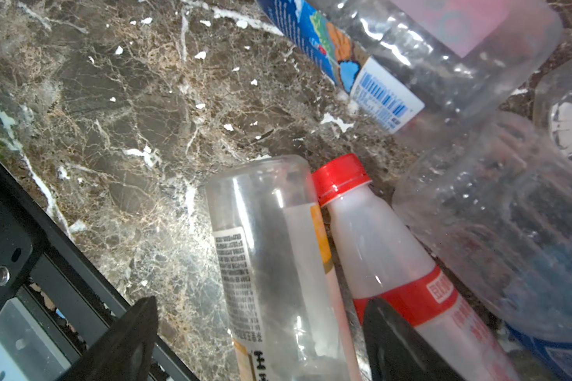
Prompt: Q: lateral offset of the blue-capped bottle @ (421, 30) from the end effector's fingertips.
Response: It's 0.064 m to the right.

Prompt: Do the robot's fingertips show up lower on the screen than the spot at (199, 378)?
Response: No.

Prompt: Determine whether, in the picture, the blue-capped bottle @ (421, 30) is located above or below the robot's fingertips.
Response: The blue-capped bottle @ (421, 30) appears above the robot's fingertips in the picture.

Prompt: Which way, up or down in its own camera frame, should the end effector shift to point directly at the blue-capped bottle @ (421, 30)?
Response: Needs to go up.

